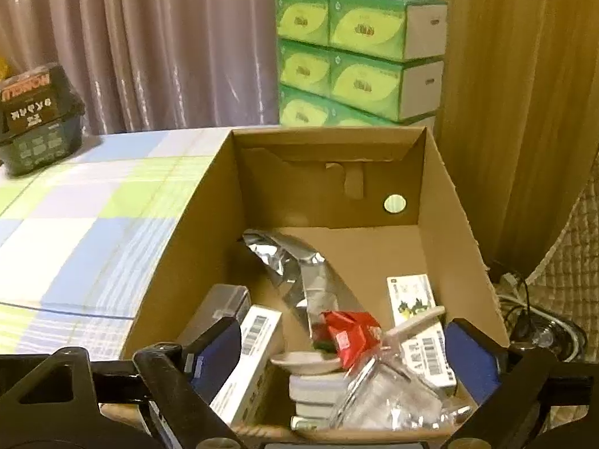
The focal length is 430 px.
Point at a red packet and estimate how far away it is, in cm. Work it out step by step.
Pixel: (353, 334)
Edges: (334, 342), (379, 323)
Size in the image = sqrt((379 - 334)^2 + (342 - 323)^2) = 49 px
Real size ≈ 3.7 cm
Depth = focal length * real size / size in the image = 430 * 3.7 / 49 = 32.5 cm
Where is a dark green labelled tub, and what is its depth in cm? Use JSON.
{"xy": [33, 119], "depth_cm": 59.8}
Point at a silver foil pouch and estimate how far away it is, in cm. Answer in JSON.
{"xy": [305, 268], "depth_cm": 36.0}
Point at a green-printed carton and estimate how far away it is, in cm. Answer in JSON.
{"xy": [411, 297], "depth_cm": 38.0}
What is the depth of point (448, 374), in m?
0.31
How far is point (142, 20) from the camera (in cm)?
135.5
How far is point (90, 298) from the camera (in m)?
0.41
